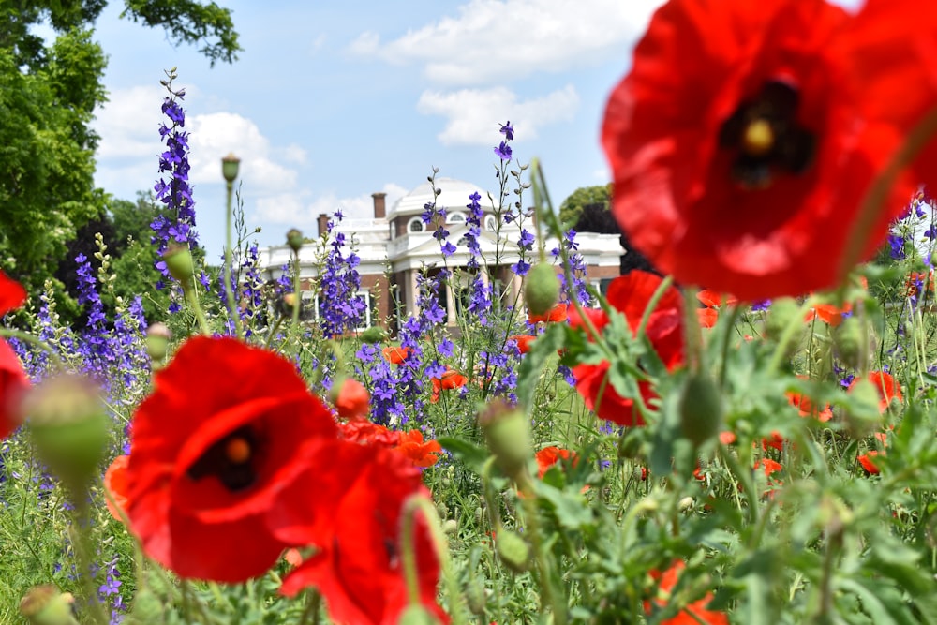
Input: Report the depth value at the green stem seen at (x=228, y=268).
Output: 101.4 cm
